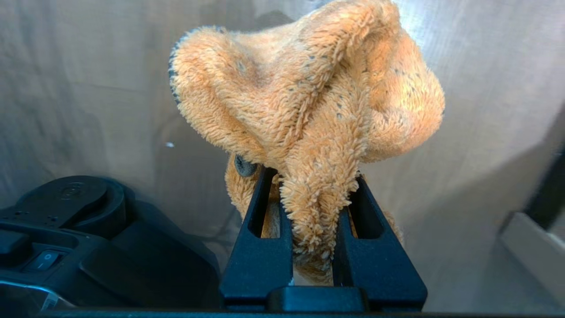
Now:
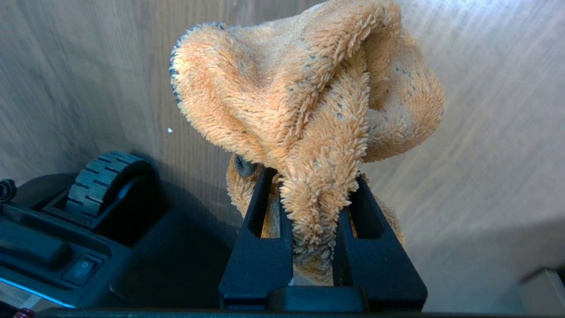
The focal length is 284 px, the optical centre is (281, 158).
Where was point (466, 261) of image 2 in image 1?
[447, 221]
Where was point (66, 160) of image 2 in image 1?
[13, 195]
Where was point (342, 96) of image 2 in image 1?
moved
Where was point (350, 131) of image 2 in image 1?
moved
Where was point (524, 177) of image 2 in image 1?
[471, 119]
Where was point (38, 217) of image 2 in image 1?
out of view
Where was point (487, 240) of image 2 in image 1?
[459, 192]
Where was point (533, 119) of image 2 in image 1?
[464, 63]
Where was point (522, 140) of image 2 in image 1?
[461, 84]
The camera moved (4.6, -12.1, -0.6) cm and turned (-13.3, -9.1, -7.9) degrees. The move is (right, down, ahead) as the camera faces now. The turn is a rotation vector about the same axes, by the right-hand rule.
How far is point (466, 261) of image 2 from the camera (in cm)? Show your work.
In image 1: (447, 221)
Lens distortion: small
With the camera's turn undone = (447, 221) rotated by (13.3, 9.1, 7.9) degrees = (500, 184)
Shift in y = 184 - 261 = -77 px
Pixels from centre = 184 - 158 = 26 px
Depth = (focal length * move down - pixels from centre * move ahead) / shift = (284 * (-12.1) - 26 * (-0.6)) / (-77) = (-3436.4 - (-15.6)) / (-77) = -3420.8 / (-77) = 44.4 cm
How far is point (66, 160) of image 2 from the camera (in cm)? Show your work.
In image 1: (13, 195)
Lens distortion: small
With the camera's turn undone = (13, 195) rotated by (13.3, 9.1, 7.9) degrees = (87, 98)
Shift in y = 98 - 160 = -62 px
Pixels from centre = 98 - 158 = -60 px
Depth = (focal length * move down - pixels from centre * move ahead) / shift = (284 * (-12.1) - (-60) * (-0.6)) / (-62) = (-3436.4 - 36) / (-62) = -3472.4 / (-62) = 56.0 cm
